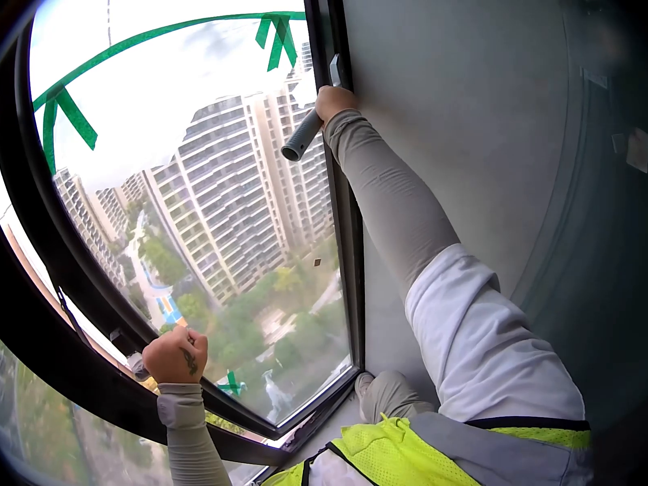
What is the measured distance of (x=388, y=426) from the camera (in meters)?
0.214

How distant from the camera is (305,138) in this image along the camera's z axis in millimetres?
306

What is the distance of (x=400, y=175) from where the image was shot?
24.7 centimetres

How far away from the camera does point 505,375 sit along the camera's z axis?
118 millimetres

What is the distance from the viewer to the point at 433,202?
0.234 meters

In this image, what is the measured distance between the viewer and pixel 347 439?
215mm

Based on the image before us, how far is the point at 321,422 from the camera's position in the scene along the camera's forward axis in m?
0.920

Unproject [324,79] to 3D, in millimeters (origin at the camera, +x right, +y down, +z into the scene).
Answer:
(-2, -288, 371)

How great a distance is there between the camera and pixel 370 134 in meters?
0.271

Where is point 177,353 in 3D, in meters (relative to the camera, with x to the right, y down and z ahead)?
(-0.198, 0.145, 0.269)

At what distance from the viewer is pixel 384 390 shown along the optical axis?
2.005ft
